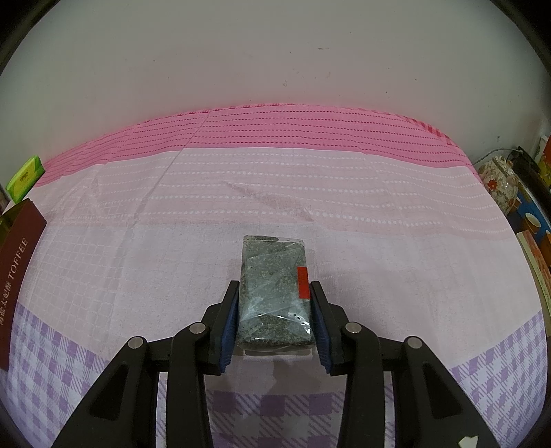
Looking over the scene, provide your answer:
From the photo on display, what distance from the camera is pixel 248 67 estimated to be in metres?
0.273

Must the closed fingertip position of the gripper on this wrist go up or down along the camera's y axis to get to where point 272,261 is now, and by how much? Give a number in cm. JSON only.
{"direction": "up", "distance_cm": 2.2}

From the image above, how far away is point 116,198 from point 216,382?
0.210m

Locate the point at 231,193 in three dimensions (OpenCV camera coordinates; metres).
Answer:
(-0.037, -0.036, 0.183)

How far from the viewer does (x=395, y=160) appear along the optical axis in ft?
0.763

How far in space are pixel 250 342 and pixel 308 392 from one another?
0.147 ft

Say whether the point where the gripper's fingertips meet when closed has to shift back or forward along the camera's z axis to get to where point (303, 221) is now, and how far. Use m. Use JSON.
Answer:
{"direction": "forward", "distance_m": 0.033}

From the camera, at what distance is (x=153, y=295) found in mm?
121

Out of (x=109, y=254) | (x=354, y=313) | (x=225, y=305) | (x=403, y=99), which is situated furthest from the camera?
(x=403, y=99)

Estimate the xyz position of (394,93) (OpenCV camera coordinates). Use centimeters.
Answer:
(22.7, -26.4, 28.6)

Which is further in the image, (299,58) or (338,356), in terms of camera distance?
(299,58)

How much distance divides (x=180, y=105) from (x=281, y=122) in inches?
8.04

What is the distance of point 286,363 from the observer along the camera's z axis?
9.9cm

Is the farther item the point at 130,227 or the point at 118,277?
the point at 130,227

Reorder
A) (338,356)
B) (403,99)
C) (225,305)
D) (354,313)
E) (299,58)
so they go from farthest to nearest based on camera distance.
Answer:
1. (403,99)
2. (299,58)
3. (354,313)
4. (225,305)
5. (338,356)

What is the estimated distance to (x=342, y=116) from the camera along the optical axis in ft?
0.961

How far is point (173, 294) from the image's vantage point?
12.3 centimetres

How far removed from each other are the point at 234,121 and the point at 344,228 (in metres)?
0.245

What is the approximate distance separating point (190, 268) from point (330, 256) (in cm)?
9.6

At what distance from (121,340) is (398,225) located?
0.750ft

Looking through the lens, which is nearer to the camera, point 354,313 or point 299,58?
point 354,313

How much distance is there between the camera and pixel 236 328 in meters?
0.092

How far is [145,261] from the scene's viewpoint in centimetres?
13.8

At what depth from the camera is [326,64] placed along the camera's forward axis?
26.5 cm

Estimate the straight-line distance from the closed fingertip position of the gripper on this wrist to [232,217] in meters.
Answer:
0.070

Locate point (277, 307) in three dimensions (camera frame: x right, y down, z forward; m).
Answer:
(0.002, 0.034, 0.096)

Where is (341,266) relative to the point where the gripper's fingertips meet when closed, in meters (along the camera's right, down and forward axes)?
(0.044, -0.015, 0.007)
